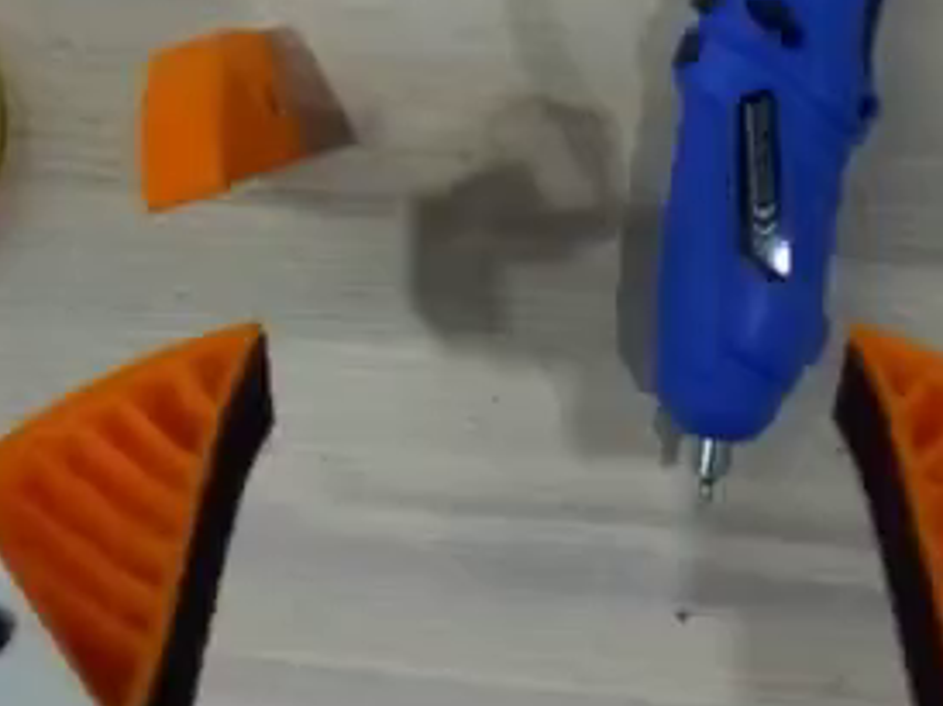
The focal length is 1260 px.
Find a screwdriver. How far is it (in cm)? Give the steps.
Pixel: (776, 94)
Opposite edges: (672, 69), (874, 91)
Apparent span = √((874 - 672)² + (91 - 69)²) = 203 px
True span ≈ 5.4 cm
Distance = focal length × true span / apparent span = 1260 × 5.4 / 203 = 33.5 cm
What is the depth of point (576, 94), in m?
0.371
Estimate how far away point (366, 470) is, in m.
0.396
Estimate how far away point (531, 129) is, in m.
0.373
